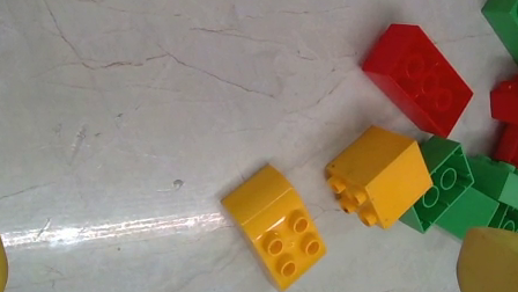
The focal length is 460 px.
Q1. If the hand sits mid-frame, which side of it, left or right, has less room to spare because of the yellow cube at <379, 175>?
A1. right

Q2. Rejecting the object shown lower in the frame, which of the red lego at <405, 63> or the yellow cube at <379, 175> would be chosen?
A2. the red lego

